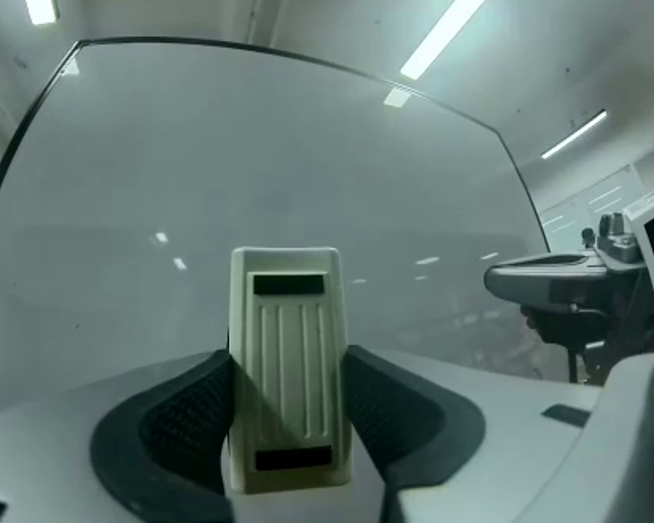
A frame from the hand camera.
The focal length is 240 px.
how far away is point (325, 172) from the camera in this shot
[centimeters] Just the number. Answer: 33.7
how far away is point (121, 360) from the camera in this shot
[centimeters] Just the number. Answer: 17.1
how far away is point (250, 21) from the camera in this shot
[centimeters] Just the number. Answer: 131.0
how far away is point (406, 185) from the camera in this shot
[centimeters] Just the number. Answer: 40.8
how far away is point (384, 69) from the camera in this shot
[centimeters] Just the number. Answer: 235.2
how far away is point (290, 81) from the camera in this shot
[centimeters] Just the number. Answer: 37.5
